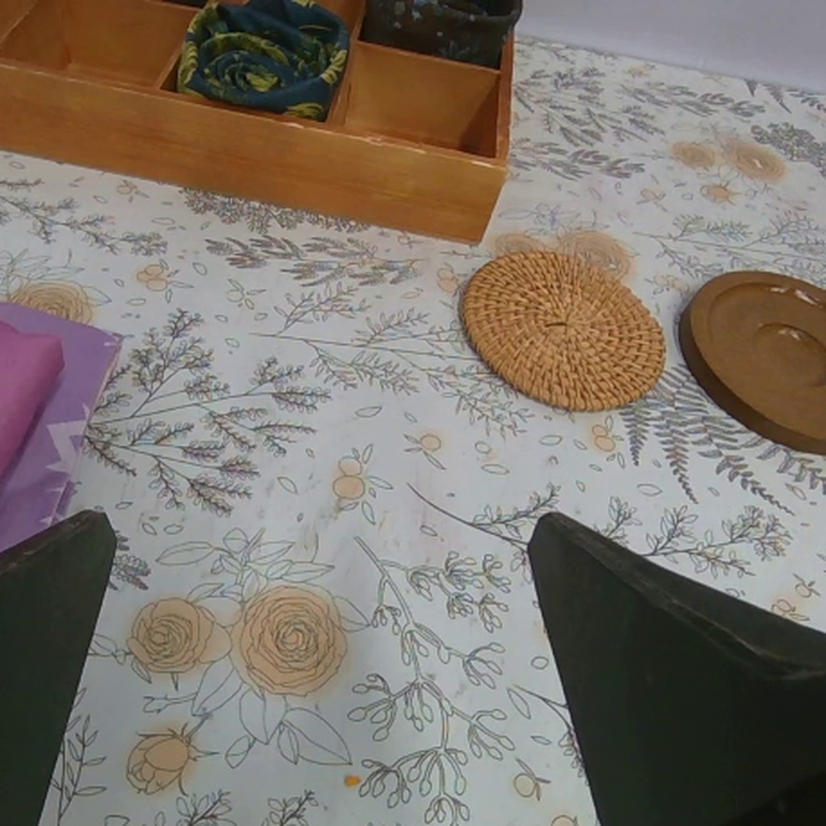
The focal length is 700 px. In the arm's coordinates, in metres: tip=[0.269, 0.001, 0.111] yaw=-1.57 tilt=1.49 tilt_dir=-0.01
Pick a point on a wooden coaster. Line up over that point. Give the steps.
Wooden coaster: pixel (783, 351)
Going straight down, the gripper lands at: (292, 677)
Gap right in the picture: about 0.237 m
Gap up in the picture: about 0.164 m
Picture right, in the arm's axes = (cos(yaw), sin(yaw)) = (cos(-1.57), sin(-1.57)) = (0.001, -1.000)
Picture up, in the arm's axes = (-sin(yaw), cos(yaw)) = (1.000, 0.001)
Move = gap right * picture right + gap up * picture up = 0.237 * (0.001, -1.000) + 0.164 * (1.000, 0.001) = (0.164, -0.237) m
Goal = tip + move = (0.269, 0.001) + (0.164, -0.237) = (0.433, -0.236) m
Distance to move = sqrt(0.164^2 + (-0.237)^2) = 0.288 m
Lined up before the move (within 0.02 m)? 0.288 >= 0.02, so no
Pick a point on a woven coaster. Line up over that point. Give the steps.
Woven coaster: pixel (558, 328)
Going straight down, the gripper lands at: (292, 677)
Gap right in the picture: about 0.120 m
Gap up in the picture: about 0.165 m
Picture right, in the arm's axes = (cos(yaw), sin(yaw)) = (cos(-1.57), sin(-1.57)) = (0.001, -1.000)
Picture up, in the arm's axes = (-sin(yaw), cos(yaw)) = (1.000, 0.001)
Move = gap right * picture right + gap up * picture up = 0.120 * (0.001, -1.000) + 0.165 * (1.000, 0.001) = (0.165, -0.120) m
Goal = tip + move = (0.269, 0.001) + (0.165, -0.120) = (0.434, -0.119) m
Distance to move = sqrt(0.165^2 + (-0.120)^2) = 0.204 m
Lined up before the move (within 0.02 m)? 0.204 >= 0.02, so no
